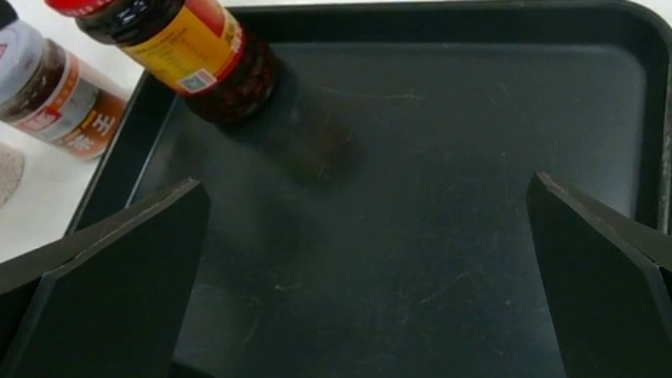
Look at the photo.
What is the projected distance from the fingertips to the black tray at [368, 314] along the approach direction? Measure in centimetres.
approximately 2.4 cm
